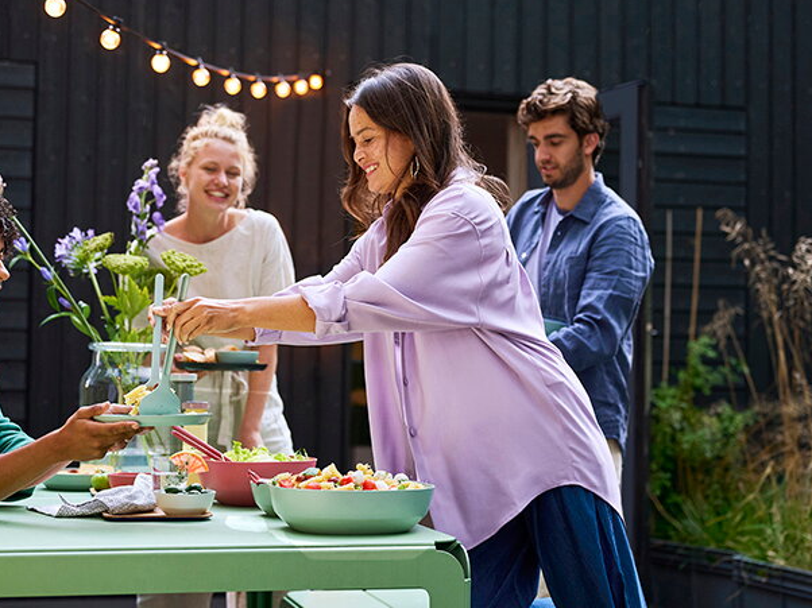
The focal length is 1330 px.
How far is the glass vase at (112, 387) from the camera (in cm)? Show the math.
Edges: (118, 342), (114, 470)
Physical size: about 27.5 cm
Size in the image = sqrt((118 - 114)^2 + (470 - 342)^2) = 128 px
Distance from the camera = focal length * physical size / size in the image = 1330 * 27.5 / 128 = 285.7 cm
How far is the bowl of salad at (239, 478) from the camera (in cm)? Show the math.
Edges: (220, 504), (301, 452)
Physical size: about 17.9 cm
Size in the image = sqrt((301 - 220)^2 + (504 - 452)^2) = 96 px
Distance from the camera = focal length * physical size / size in the image = 1330 * 17.9 / 96 = 248.0 cm
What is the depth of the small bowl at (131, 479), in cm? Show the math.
Edges: (107, 479), (158, 480)
Physical size: about 9.9 cm
Size in the image = sqrt((158 - 107)^2 + (480 - 479)^2) = 51 px
Distance from the camera = focal length * physical size / size in the image = 1330 * 9.9 / 51 = 258.2 cm
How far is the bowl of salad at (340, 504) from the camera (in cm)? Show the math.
Edges: (270, 500), (432, 500)
Physical size: about 23.7 cm
Size in the image = 432 - 270 = 162 px
Distance from the camera = focal length * physical size / size in the image = 1330 * 23.7 / 162 = 194.6 cm
